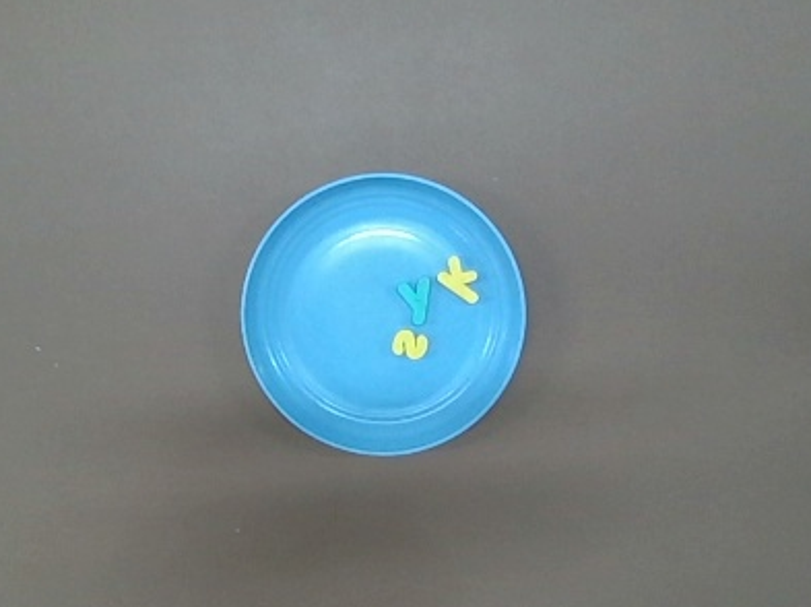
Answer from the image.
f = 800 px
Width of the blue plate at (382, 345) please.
~0.196 meters.
